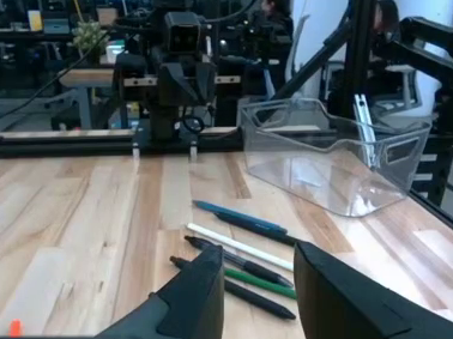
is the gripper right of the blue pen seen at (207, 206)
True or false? true
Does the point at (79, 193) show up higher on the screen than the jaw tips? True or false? True.
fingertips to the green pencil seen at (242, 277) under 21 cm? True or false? false
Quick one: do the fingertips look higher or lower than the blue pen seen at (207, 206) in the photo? The fingertips are lower in the photo.
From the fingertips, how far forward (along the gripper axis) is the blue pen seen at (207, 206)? Looks like 39.2 cm.
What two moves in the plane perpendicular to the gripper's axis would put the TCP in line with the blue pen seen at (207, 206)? Shift 2.9 cm left and 14.1 cm down.
